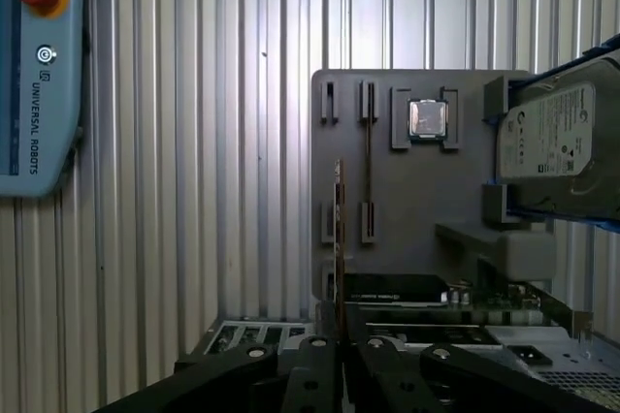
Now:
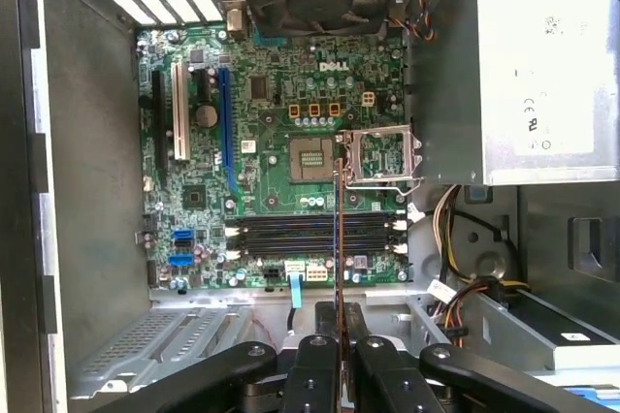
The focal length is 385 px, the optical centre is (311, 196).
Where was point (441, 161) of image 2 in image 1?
out of view
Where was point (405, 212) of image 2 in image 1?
out of view
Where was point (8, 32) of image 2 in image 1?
out of view
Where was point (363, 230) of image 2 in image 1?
out of view
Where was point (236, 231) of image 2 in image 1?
out of view
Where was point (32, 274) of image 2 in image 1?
out of view
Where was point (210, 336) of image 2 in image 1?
out of view
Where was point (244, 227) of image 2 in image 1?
out of view
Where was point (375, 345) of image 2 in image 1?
on the gripper
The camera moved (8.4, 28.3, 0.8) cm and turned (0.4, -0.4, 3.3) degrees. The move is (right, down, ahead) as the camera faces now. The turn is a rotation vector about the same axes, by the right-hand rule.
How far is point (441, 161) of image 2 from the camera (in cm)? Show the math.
Match in image 1: out of view, so can't triangulate
Estimated depth: about 27.9 cm
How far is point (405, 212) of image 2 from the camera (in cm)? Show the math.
Match in image 1: out of view, so can't triangulate
Estimated depth: about 35.1 cm
